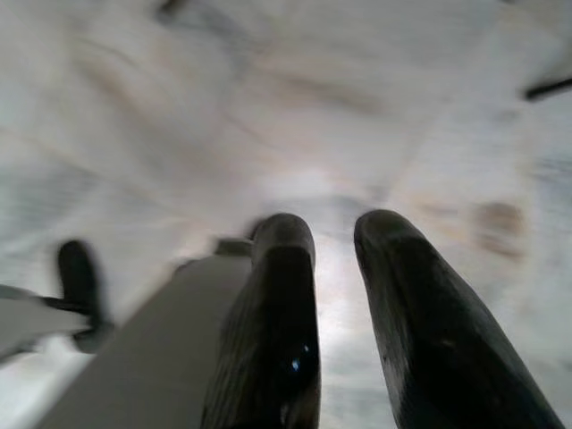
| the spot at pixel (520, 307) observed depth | 0.645 meters |
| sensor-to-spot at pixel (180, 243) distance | 0.618 meters |
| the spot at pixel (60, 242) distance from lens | 0.619 meters |
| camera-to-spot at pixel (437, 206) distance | 0.621 meters |
